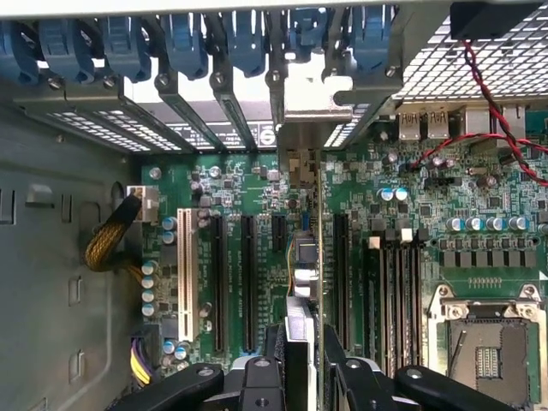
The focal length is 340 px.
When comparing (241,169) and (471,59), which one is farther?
(241,169)

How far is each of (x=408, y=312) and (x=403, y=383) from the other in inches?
5.73

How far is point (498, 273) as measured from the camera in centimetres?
22.2

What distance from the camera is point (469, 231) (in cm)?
22.4

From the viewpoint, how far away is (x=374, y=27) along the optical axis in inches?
4.08

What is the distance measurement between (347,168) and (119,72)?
0.155 metres

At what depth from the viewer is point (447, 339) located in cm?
22.1

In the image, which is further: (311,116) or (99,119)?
(99,119)

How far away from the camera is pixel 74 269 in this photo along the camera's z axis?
6.78 inches

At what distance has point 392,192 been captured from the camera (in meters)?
0.219

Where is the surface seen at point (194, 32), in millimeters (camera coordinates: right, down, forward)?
(-25, -57, 108)

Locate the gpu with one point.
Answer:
(306, 258)

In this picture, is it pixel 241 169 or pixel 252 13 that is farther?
pixel 241 169

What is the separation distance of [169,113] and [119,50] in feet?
0.135

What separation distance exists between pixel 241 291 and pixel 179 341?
51 millimetres

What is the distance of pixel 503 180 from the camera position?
0.224 meters

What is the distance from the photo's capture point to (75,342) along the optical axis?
0.564 ft

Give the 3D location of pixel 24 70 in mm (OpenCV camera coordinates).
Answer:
(-85, -48, 114)
